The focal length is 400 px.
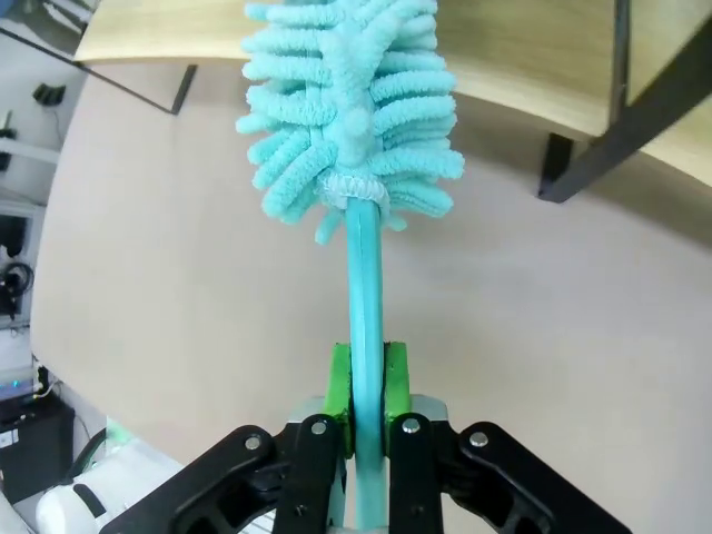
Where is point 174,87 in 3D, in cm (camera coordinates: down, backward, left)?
(-22.3, -41.0, 21.6)

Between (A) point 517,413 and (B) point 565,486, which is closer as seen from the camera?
(B) point 565,486

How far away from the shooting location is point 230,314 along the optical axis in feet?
1.29

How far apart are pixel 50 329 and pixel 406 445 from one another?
0.60 m

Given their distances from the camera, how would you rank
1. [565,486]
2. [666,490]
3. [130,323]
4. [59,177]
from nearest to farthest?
[565,486] < [666,490] < [130,323] < [59,177]

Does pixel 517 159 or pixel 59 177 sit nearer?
pixel 517 159

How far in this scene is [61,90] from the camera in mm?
1595

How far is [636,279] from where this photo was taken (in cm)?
30.1

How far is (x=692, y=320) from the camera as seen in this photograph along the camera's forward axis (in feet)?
0.94

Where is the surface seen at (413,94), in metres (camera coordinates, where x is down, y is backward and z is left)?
(-0.054, -0.111, -0.017)

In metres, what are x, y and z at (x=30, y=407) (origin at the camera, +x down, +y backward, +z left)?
(0.638, -1.400, 1.562)

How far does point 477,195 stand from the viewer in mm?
335

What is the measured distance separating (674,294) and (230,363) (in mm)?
443

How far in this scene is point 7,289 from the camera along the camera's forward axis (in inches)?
53.66

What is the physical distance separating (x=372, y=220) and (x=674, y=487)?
446mm

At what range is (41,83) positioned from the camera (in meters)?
1.65

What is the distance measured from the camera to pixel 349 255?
116 millimetres

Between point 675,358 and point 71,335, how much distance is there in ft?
2.35

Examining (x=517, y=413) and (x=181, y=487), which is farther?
(x=517, y=413)

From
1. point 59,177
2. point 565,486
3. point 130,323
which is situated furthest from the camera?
point 59,177

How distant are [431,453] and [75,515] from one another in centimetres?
55.0

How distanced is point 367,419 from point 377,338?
0.03m

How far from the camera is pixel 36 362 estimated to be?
62.94 inches
